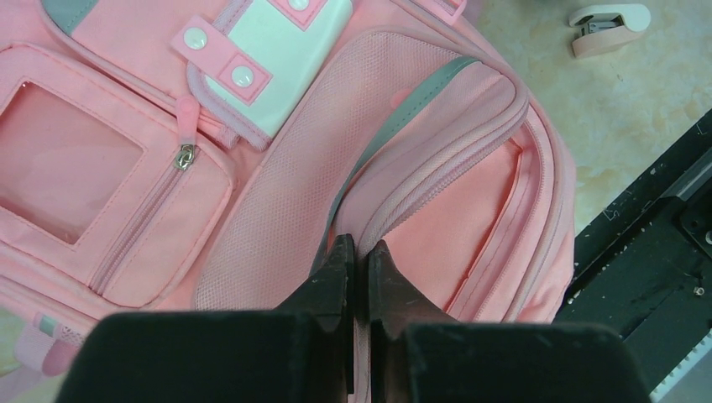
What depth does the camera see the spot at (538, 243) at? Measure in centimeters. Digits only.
20.6

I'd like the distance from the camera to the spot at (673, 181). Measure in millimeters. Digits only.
361

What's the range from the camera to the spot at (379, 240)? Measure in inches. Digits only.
5.2

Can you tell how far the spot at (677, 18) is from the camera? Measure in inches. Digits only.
14.3

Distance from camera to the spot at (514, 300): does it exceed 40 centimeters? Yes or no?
no

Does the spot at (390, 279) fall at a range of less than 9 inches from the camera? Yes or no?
yes

